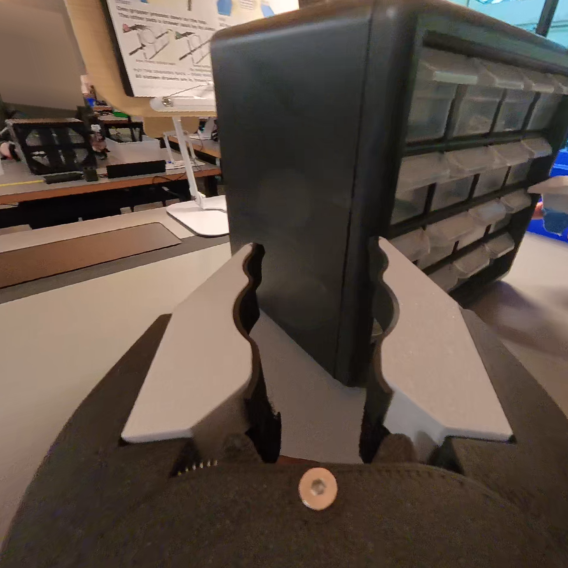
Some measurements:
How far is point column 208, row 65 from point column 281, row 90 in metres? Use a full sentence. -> In the real scene, point column 208, row 65 and point column 281, row 90 are separated by 0.392 m, point to point.
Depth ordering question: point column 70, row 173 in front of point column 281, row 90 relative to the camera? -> nope
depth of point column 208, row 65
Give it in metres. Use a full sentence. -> The distance between the camera and point column 208, row 65 comes out to 0.472 m.
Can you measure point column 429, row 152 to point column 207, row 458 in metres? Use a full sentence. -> Measured point to point, point column 429, row 152 and point column 207, row 458 are 0.178 m apart.
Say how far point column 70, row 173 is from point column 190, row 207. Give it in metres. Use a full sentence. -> The segment joining point column 70, row 173 and point column 190, row 207 has a length of 1.259 m.
